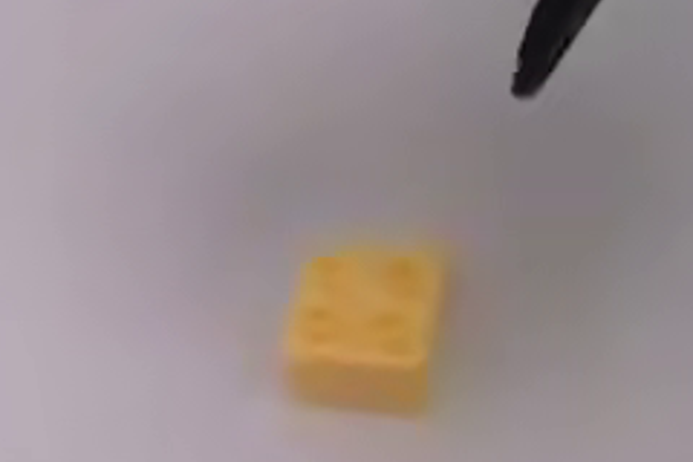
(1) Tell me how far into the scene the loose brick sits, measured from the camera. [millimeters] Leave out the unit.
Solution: 247
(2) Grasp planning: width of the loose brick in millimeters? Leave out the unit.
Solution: 34
